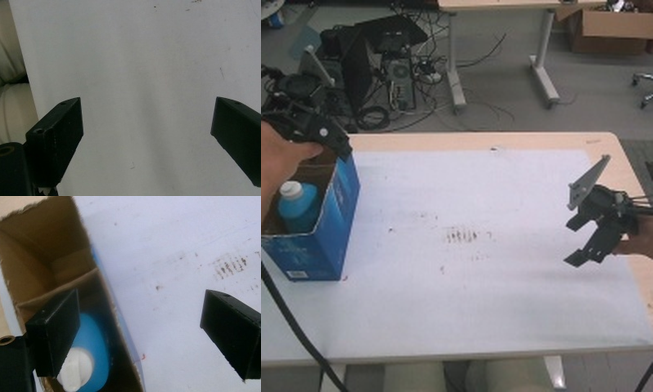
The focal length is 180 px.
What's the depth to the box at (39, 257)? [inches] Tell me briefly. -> Depth: 11.6in.
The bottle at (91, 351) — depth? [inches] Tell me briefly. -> Roughly 6.4in.
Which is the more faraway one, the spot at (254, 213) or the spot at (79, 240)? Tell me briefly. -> the spot at (254, 213)
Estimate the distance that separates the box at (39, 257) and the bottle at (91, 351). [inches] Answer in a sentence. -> It comes to 8.4in.
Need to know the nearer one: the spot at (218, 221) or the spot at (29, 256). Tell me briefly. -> the spot at (29, 256)
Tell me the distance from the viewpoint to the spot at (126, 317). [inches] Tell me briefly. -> Maybe 13.6in.
